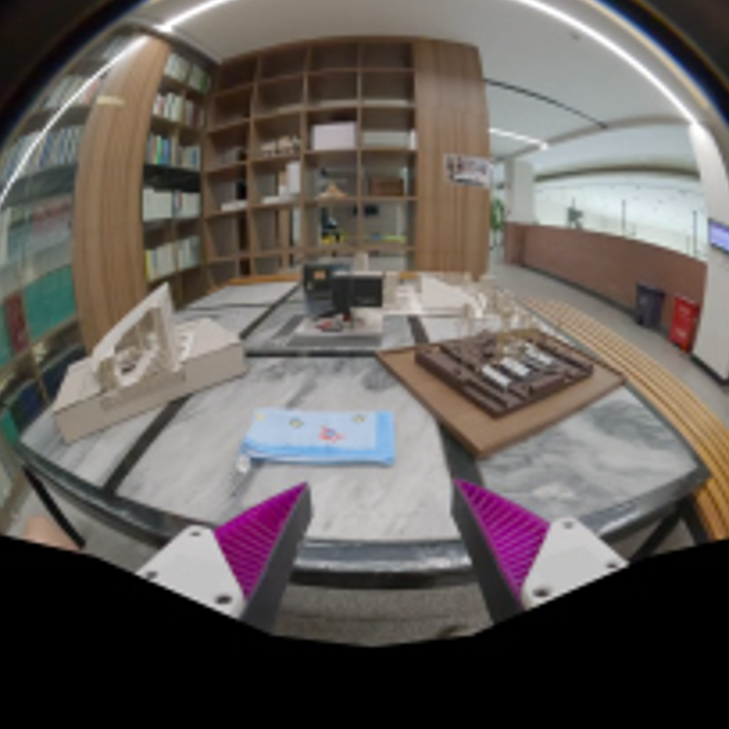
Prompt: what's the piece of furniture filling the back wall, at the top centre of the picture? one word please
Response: bookshelf

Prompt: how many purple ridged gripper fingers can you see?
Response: there are two purple gripper fingers.

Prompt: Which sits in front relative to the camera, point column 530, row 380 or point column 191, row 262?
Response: point column 530, row 380

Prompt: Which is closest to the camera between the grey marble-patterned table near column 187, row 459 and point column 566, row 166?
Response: grey marble-patterned table near column 187, row 459

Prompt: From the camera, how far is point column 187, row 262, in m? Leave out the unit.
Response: 2.60

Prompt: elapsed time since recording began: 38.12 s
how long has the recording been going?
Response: 38.12 seconds

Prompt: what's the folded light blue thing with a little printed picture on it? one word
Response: towel

